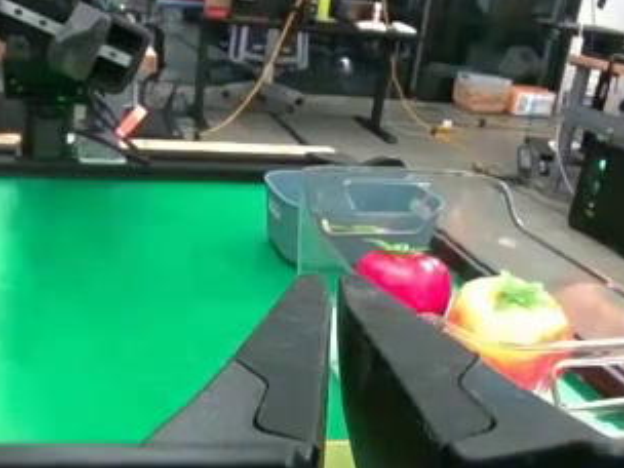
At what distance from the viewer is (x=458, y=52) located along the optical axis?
16.637 feet

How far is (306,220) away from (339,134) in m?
3.534

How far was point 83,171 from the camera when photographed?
0.710 metres

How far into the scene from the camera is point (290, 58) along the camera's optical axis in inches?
163.58

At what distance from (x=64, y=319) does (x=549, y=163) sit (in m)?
3.779

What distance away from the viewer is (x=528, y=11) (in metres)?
5.027

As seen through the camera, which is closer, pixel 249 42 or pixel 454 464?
pixel 454 464

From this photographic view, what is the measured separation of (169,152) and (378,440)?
731 millimetres

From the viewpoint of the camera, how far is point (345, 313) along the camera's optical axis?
95 mm

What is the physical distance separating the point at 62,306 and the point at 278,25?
10.536ft

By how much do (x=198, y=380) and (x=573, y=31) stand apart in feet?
12.055

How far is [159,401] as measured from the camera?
15.09 inches

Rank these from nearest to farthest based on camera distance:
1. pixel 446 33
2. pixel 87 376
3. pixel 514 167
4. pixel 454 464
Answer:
pixel 454 464 < pixel 87 376 < pixel 514 167 < pixel 446 33

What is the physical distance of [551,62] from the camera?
5155 millimetres

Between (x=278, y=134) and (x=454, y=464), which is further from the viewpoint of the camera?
(x=278, y=134)

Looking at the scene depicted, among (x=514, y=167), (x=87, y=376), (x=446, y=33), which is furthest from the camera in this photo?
(x=446, y=33)

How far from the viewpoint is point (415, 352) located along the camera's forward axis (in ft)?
0.259

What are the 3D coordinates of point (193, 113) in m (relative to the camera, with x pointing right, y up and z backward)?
(-0.639, 0.649, -3.552)

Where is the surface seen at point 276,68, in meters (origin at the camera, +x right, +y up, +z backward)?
(-0.229, 1.043, -4.156)

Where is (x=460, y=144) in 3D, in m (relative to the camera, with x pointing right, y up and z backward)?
(0.940, 0.571, -4.266)

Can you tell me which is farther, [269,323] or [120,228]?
[120,228]

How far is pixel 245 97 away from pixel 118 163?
3415mm

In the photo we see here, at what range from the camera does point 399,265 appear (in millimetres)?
445
